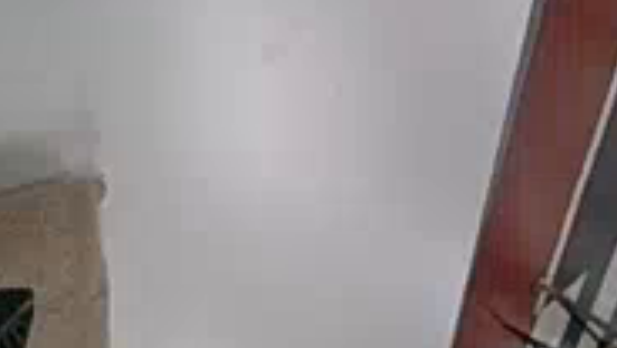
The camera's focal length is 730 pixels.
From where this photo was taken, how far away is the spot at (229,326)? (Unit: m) 0.483 meters.
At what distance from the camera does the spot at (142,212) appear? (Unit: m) 0.375 meters.
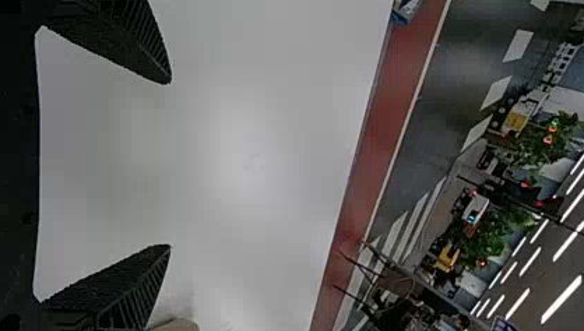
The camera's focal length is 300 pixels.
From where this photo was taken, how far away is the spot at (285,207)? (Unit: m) 0.487 meters.
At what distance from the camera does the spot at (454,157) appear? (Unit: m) 5.897 meters.
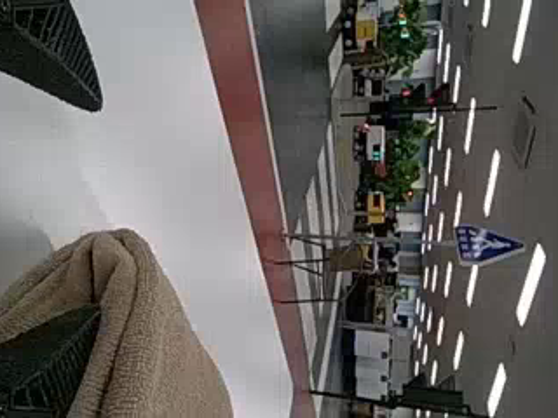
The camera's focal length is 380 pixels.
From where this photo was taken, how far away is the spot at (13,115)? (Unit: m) 0.185 meters.
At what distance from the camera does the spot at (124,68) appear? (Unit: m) 0.267 meters.
